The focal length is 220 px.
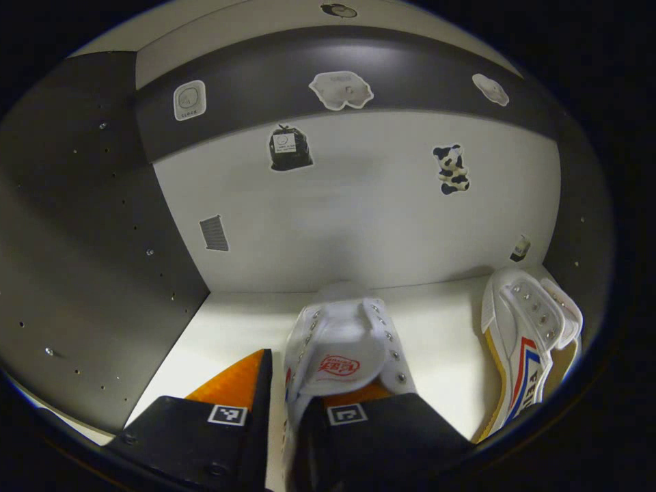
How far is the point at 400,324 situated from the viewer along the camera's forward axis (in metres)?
0.20

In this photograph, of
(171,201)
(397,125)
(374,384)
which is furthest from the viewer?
(171,201)

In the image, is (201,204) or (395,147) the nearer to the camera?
(395,147)

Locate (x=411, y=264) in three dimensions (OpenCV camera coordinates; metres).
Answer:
(0.091, 0.022, 0.224)

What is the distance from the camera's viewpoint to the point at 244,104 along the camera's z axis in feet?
0.42

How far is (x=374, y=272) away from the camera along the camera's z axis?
22.8 centimetres

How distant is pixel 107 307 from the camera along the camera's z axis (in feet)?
0.32

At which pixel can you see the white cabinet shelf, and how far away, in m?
(231,328), 0.211 m

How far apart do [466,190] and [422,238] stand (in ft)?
0.23

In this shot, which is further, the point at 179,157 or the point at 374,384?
the point at 179,157

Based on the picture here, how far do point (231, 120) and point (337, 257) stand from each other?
171 mm

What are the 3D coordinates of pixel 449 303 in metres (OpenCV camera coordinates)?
(0.146, 0.074, 0.219)

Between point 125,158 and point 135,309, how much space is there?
0.16 metres

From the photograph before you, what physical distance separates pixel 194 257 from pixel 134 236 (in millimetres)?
90

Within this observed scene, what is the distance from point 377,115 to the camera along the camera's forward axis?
13.6 cm

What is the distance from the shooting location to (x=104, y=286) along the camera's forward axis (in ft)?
0.33

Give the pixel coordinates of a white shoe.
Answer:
(344, 342)

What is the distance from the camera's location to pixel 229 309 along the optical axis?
23.3 cm

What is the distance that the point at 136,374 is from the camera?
10.3 centimetres
